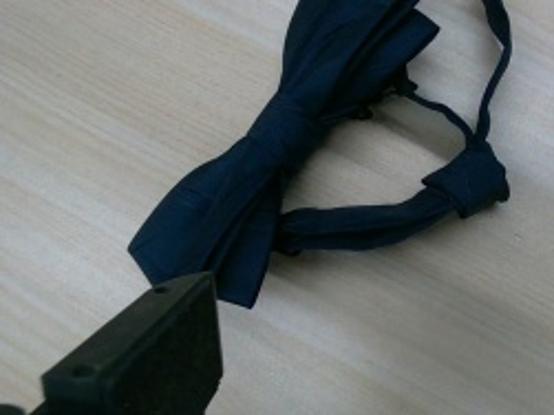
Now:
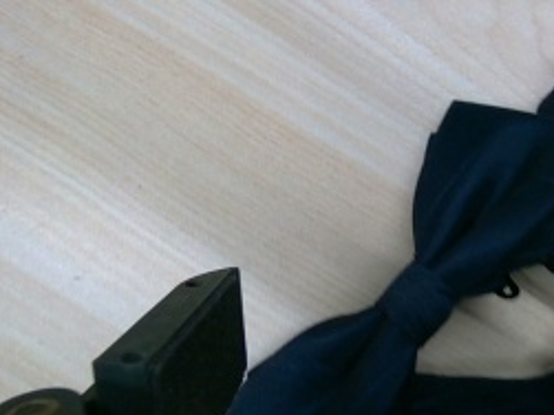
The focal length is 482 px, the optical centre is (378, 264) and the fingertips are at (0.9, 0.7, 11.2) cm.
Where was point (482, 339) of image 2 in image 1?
[361, 179]
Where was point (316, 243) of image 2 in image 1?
[211, 109]
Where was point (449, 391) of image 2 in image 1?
[324, 216]
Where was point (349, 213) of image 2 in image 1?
[238, 80]
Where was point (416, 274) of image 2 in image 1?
[276, 103]
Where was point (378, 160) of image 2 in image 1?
[259, 32]
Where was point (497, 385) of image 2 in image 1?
[367, 208]
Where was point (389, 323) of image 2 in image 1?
[257, 146]
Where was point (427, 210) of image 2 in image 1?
[292, 47]
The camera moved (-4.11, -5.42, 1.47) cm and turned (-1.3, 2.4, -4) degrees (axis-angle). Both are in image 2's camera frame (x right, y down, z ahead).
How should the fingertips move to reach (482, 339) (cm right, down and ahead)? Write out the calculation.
Match in image 1: (361, 179)
Lens distortion: small
Without the rotation = (361, 179) rotated by (1.3, -2.4, 4) degrees = (347, 166)
Shift in y = 166 - 339 = -173 px
Pixels from centre = 166 - 264 = -98 px
Depth = (focal length * move down - pixels from centre * move ahead) / shift = (482 * (-5.42) - (-98) * 1.47) / (-173) = (-2612.44 - (-144.06)) / (-173) = -2468.38 / (-173) = 14.3 cm
Right of the camera = (x - centre x) * depth / focal length = (482 - 378) * 14.3 / 482 = 3.1 cm
Down from the camera = (y - centre y) * depth / focal length = (339 - 264) * 14.3 / 482 = 2.2 cm
Offset = (right, down, depth) - fingertips = (3.1, 2.2, 14.3) - (0.9, 0.7, 11.2) = (2.2, 1.5, 3.1) cm
Between the fingers? no
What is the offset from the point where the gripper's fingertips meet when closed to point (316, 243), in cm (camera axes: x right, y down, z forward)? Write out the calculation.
Match in image 1: (211, 109)
Lens distortion: small
Without the rotation = (211, 109) rotated by (1.3, -2.4, 4) degrees = (199, 82)
Shift in y = 82 - 243 = -161 px
Pixels from centre = 82 - 264 = -182 px
Depth = (focal length * move down - pixels from centre * move ahead) / shift = (482 * (-5.42) - (-182) * 1.47) / (-161) = (-2612.44 - (-267.54)) / (-161) = -2344.9 / (-161) = 14.6 cm
Right of the camera = (x - centre x) * depth / focal length = (316 - 378) * 14.6 / 482 = -1.9 cm
Down from the camera = (y - centre y) * depth / focal length = (243 - 264) * 14.6 / 482 = -0.6 cm
Offset = (right, down, depth) - fingertips = (-1.9, -0.6, 14.6) - (0.9, 0.7, 11.2) = (-2.8, -1.3, 3.4) cm
Between the fingers? no
